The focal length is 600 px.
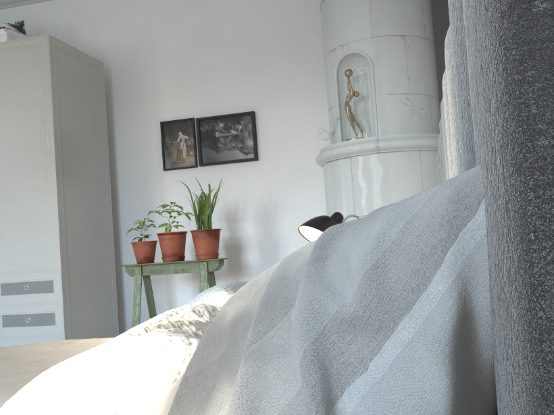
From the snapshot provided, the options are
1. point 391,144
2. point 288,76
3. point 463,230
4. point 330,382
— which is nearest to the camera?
point 463,230

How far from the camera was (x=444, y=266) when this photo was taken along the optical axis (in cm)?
36

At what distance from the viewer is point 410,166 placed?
3.03 m

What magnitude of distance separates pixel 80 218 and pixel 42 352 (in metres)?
2.43

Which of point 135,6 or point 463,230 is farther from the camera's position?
point 135,6

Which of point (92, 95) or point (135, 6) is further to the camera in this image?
point (135, 6)

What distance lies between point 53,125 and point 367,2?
193cm

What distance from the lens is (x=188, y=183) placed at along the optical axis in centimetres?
414

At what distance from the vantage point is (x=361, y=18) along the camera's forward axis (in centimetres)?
316

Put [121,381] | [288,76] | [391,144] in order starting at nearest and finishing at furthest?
[121,381]
[391,144]
[288,76]

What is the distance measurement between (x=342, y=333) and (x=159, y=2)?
4231mm

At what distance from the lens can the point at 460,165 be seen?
62 centimetres

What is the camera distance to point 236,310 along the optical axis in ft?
1.66

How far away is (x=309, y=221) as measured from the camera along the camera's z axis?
82.3 inches

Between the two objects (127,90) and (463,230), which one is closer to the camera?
(463,230)

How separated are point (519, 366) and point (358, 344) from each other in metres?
0.13

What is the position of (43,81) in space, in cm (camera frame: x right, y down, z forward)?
(-139, -75, 360)

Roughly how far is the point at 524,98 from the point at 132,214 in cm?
412

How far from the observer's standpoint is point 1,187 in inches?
143

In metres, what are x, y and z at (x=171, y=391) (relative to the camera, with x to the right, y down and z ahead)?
(-0.10, 0.17, 0.55)

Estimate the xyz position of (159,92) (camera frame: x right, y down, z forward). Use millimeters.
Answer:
(-820, -803, 4222)

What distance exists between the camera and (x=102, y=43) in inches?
171

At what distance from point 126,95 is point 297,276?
4061 millimetres
